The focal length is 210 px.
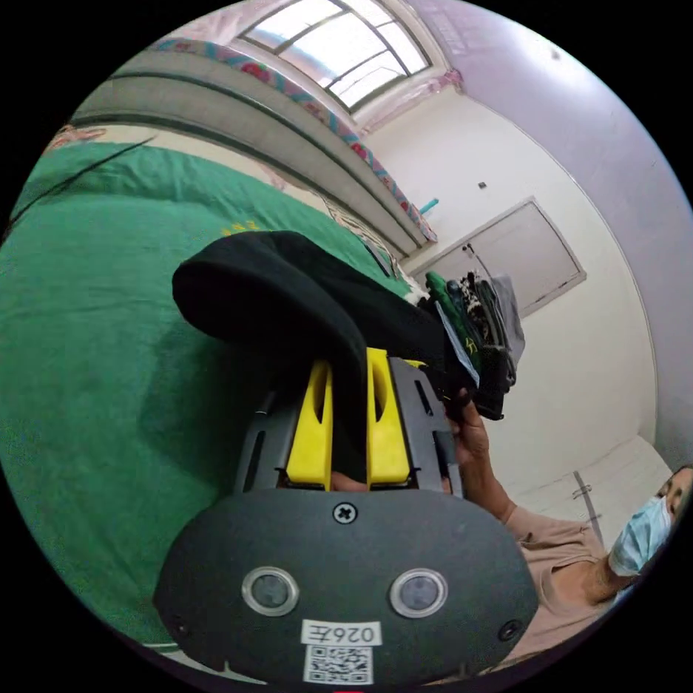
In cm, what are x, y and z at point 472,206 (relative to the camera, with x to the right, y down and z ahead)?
(151.1, -171.8, 193.8)

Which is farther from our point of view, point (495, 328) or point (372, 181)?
point (372, 181)

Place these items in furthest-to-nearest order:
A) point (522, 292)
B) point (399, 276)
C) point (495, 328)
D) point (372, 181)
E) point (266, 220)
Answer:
point (522, 292) → point (372, 181) → point (399, 276) → point (495, 328) → point (266, 220)

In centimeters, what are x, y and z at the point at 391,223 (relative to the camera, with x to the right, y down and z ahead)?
(42.2, -117.2, 177.5)

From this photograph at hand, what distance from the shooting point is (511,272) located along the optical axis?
1825 mm

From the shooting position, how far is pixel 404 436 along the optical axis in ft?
0.240

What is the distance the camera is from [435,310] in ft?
2.335

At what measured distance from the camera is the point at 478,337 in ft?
2.060

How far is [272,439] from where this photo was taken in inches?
2.78

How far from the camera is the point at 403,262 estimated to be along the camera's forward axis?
2.465 meters

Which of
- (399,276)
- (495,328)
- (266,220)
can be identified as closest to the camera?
(266,220)

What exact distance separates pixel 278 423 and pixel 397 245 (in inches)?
96.74

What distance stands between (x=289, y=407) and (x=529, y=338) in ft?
8.614

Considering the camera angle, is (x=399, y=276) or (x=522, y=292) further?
(x=522, y=292)

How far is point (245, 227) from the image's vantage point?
336 mm

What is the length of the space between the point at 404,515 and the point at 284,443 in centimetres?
4.7

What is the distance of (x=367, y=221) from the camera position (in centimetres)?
165.2

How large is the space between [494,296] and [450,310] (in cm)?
15.9

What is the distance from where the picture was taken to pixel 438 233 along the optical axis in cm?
223.1

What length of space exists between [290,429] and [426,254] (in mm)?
2741

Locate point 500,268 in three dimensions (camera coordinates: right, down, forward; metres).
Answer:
(1.731, -0.905, 1.890)

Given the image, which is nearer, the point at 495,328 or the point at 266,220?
the point at 266,220

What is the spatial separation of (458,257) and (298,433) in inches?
106.33
